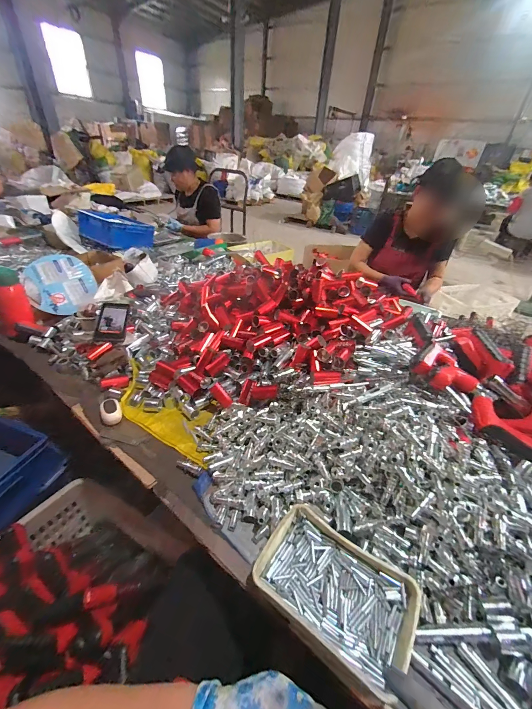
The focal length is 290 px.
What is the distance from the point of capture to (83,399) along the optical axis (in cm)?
70.6

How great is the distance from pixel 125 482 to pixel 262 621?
63.4 centimetres

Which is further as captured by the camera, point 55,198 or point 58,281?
point 55,198

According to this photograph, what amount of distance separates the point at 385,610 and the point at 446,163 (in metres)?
1.618

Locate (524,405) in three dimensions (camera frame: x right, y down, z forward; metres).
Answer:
(0.526, 0.104, 0.597)

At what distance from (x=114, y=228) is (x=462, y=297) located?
259.6 cm

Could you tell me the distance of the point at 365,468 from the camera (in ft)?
1.629

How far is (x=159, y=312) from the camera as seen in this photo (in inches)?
36.13

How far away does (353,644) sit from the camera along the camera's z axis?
0.374 meters

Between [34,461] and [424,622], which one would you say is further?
[34,461]

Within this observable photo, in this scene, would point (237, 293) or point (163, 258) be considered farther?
point (163, 258)

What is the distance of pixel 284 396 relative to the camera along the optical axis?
25.39 inches

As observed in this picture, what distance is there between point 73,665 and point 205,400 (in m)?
0.528

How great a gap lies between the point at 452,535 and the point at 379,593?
14.2 centimetres

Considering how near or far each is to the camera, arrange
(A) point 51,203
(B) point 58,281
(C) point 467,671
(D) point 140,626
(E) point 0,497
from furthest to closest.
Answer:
(A) point 51,203, (B) point 58,281, (E) point 0,497, (D) point 140,626, (C) point 467,671

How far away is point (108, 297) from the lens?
1.001 meters

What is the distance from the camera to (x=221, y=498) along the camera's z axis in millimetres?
500

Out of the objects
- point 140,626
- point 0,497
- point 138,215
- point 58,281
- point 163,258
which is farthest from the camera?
point 138,215

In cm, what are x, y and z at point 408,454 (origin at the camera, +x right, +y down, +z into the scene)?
(24.2, 17.0, 49.8)

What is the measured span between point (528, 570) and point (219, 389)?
0.590m

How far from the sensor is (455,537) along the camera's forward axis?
0.444 meters

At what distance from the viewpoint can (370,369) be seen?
689 millimetres

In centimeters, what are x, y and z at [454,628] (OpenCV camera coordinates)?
(24.8, 36.1, 38.6)
